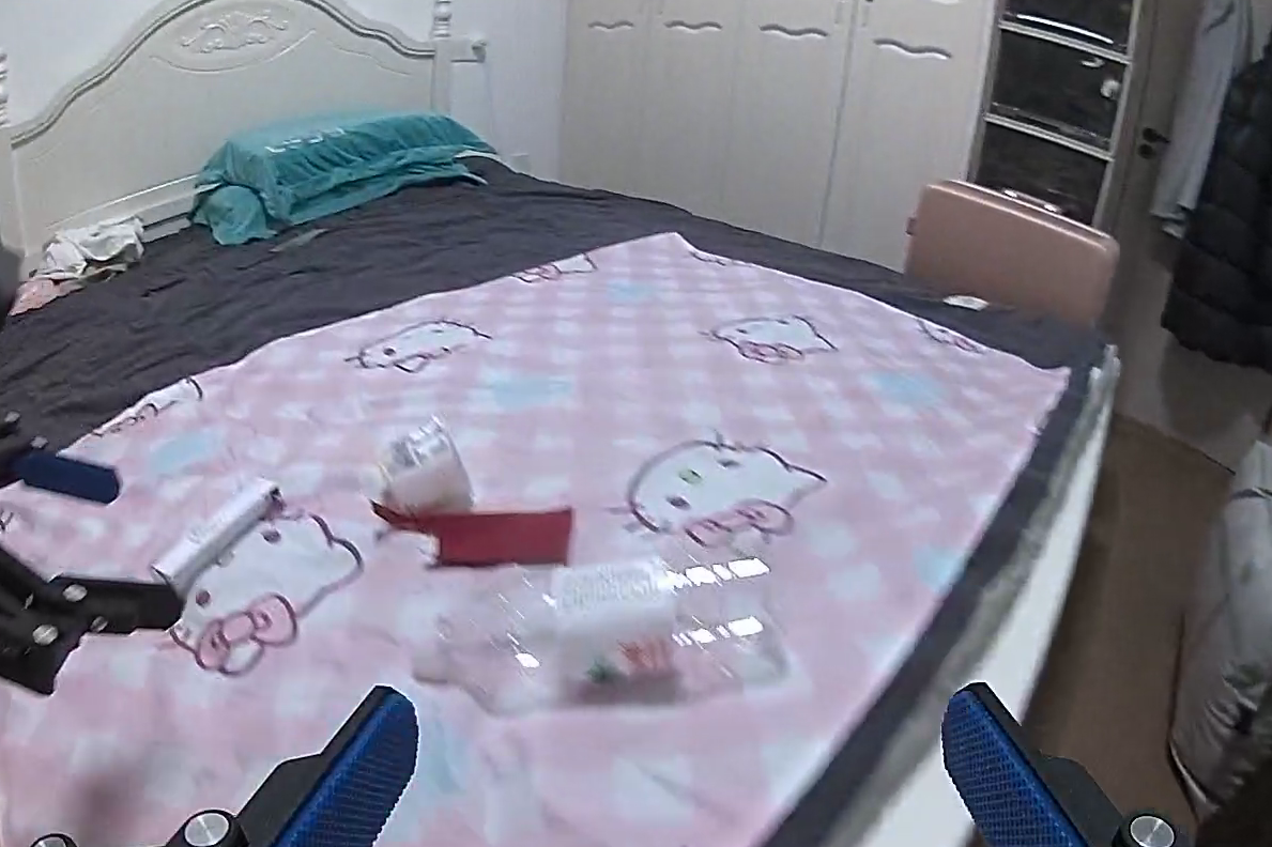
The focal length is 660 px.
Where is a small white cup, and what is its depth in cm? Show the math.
Pixel: (423, 465)
Edges: (421, 425), (425, 513)
Apparent span = √((425 - 421)² + (513 - 425)²) = 88 px
Physical span ≈ 6.3 cm
Distance = focal length · physical span / apparent span = 660 · 6.3 / 88 = 47.2 cm
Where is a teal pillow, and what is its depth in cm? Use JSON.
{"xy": [340, 155], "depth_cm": 128.4}
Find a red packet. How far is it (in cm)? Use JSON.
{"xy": [501, 535], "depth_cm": 43.7}
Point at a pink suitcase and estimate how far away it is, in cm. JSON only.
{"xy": [1014, 246], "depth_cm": 110.1}
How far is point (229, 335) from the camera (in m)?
0.718
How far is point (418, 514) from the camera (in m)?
0.452
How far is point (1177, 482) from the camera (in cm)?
163.3
